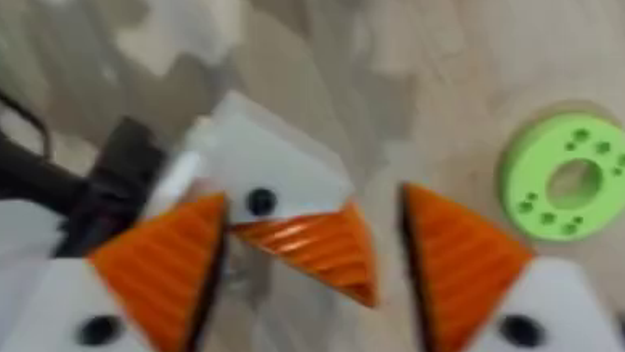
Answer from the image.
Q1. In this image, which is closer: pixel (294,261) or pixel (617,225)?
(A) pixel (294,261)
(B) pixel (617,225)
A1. A

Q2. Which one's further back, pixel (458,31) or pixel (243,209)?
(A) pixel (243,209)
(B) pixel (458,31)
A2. B

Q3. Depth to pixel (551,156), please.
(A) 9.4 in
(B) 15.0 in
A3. B

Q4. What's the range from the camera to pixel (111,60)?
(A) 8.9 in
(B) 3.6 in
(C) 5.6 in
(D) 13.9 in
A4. D

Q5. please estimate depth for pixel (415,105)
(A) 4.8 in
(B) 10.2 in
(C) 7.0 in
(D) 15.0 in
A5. D

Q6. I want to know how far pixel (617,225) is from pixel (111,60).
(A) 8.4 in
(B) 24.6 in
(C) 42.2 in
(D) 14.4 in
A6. D

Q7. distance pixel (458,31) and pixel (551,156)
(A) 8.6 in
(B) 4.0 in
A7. B

